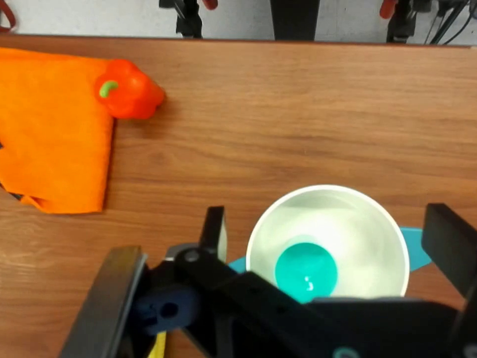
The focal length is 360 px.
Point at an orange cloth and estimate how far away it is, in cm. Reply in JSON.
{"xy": [28, 95], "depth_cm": 36.4}
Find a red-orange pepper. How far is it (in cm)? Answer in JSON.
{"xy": [129, 93], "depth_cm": 31.3}
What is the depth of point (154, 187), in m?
0.37
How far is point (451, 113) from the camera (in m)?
0.34
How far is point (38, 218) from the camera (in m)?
0.38
